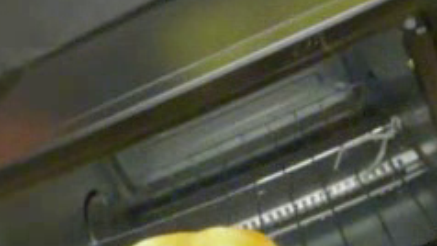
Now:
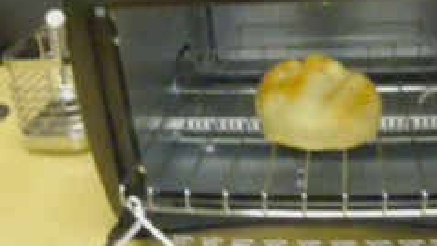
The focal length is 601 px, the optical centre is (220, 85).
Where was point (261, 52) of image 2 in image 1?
[173, 167]
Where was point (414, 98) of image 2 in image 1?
[329, 165]
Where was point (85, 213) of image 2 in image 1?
out of view
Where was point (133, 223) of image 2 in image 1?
out of view
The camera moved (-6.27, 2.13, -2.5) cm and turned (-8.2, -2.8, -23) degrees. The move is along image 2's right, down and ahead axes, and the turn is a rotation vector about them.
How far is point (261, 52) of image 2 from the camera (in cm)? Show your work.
In image 1: (173, 167)
Lens distortion: too large to triangulate
Depth ≈ 54.7 cm
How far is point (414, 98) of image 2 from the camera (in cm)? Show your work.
In image 1: (329, 165)
Lens distortion: too large to triangulate
Depth ≈ 45.7 cm
